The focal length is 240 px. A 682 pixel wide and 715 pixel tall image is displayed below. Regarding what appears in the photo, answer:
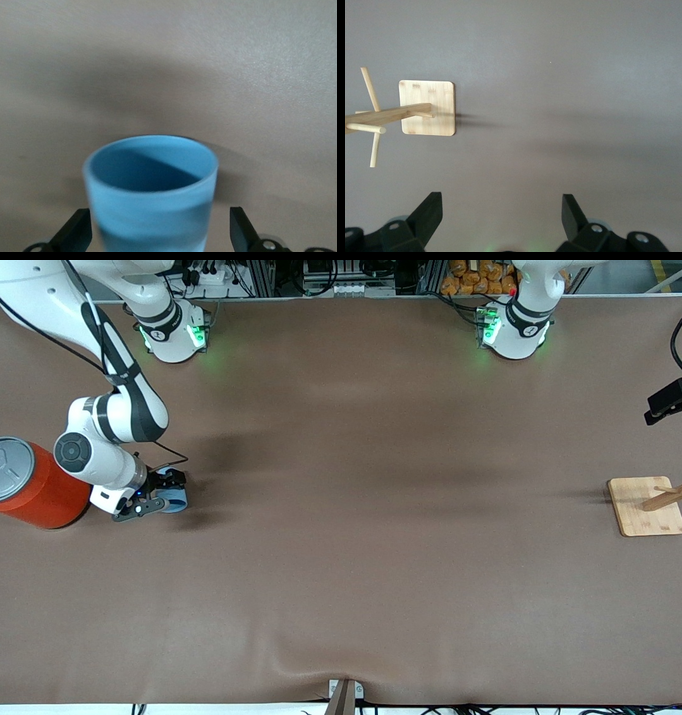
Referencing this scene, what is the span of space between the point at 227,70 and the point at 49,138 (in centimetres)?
14.0

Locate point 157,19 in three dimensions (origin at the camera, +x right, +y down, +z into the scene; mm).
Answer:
(-7, -69, 152)

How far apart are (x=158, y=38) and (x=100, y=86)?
2.05 inches

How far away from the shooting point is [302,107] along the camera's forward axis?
156 millimetres

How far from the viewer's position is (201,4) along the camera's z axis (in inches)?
5.79

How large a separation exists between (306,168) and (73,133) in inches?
6.84

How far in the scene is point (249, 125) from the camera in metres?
0.16

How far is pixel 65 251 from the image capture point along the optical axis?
0.12 meters

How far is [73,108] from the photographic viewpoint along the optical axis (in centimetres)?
17.4

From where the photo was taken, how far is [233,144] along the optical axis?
0.551 ft

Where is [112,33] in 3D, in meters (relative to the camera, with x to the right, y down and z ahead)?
(-0.037, -0.061, 0.157)

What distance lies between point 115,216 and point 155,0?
131 millimetres

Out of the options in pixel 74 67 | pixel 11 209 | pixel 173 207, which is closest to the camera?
pixel 173 207

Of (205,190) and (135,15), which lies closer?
(205,190)

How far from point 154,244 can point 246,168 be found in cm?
8.6

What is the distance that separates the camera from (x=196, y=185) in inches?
4.94

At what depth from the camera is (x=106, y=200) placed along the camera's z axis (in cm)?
12.4

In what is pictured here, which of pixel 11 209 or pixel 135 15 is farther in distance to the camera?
pixel 11 209

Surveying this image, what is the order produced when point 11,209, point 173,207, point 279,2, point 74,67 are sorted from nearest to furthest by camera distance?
point 173,207
point 279,2
point 74,67
point 11,209

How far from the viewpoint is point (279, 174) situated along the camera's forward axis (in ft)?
0.56

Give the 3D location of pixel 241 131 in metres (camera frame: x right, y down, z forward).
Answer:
(0.052, 0.004, 0.165)

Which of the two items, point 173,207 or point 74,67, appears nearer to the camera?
point 173,207

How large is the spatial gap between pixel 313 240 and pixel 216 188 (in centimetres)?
8.9
